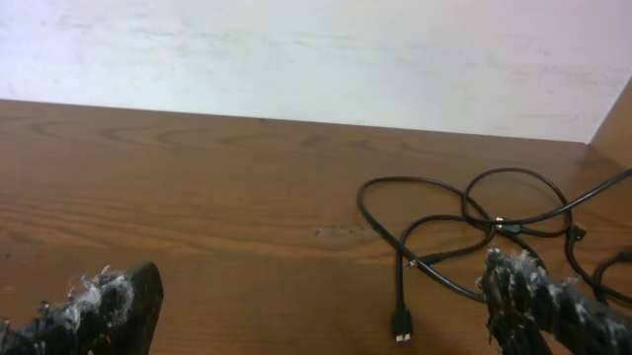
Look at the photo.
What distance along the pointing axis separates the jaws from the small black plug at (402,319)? approximately 12.5 cm
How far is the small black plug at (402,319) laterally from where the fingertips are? 7.5 cm right
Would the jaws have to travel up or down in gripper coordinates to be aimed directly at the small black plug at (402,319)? down
